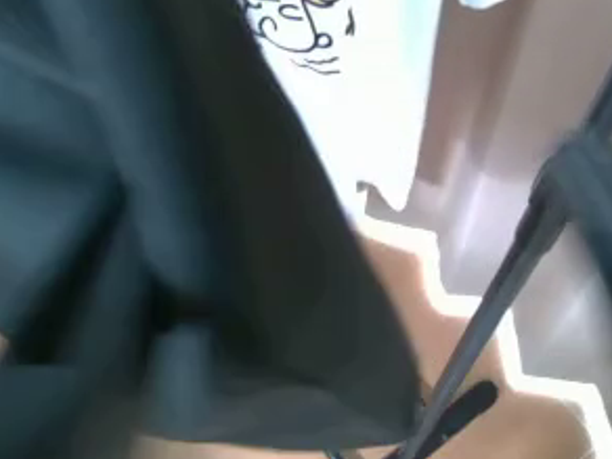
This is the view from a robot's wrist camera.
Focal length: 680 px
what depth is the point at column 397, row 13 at 68.4 cm
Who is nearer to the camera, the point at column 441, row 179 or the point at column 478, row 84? the point at column 478, row 84
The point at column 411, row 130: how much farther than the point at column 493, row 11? 14.2 cm
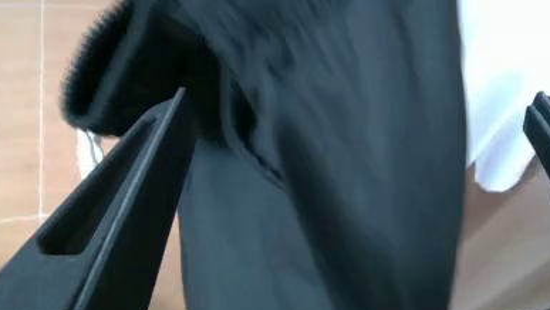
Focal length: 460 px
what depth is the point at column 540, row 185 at 71.5 cm
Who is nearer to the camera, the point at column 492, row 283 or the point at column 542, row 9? the point at column 542, row 9
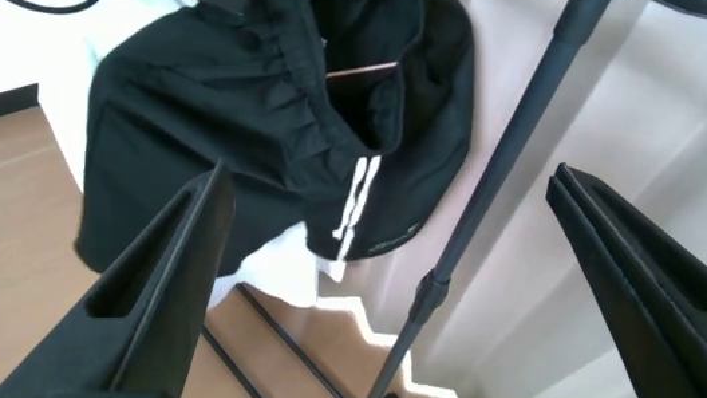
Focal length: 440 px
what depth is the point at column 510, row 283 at 81.8 cm
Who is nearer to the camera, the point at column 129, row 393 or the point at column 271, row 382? the point at column 129, row 393
